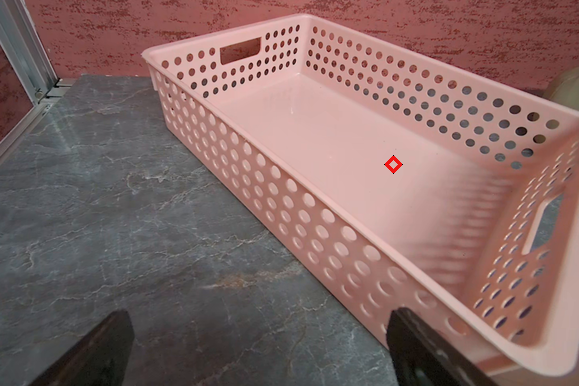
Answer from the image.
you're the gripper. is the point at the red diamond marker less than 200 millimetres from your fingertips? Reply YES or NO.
NO
